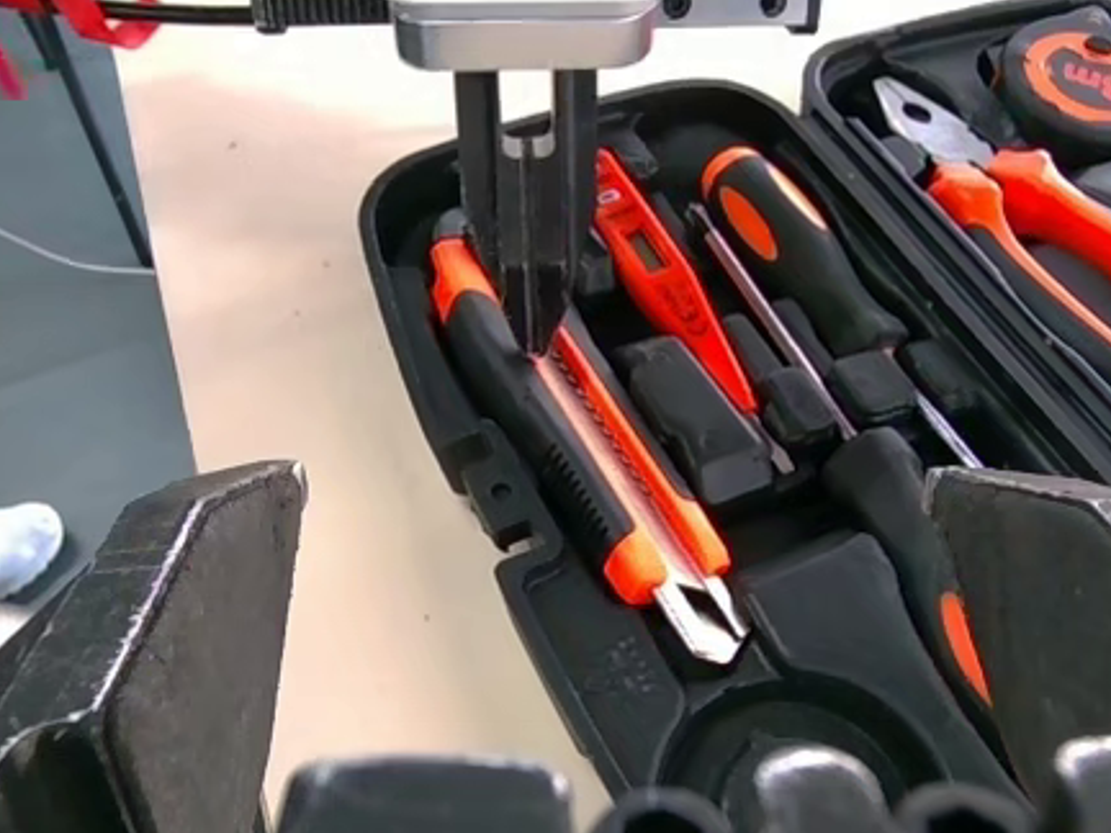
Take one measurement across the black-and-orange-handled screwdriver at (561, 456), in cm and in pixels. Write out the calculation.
True size ≈ 1.8 cm
Edges: (536, 473), (598, 432)
Apparent size = √((598 - 536)² + (473 - 432)²) = 74 px
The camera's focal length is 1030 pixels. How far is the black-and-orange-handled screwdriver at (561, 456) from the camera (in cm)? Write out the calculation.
Distance = focal length × true size / apparent size = 1030 × 1.8 / 74 = 25.1 cm
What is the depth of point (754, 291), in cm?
27.7
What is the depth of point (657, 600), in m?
0.22
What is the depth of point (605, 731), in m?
0.20
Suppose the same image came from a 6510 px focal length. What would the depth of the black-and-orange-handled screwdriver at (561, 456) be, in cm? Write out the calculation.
Distance = focal length × true size / apparent size = 6510 × 1.8 / 74 = 158.4 cm
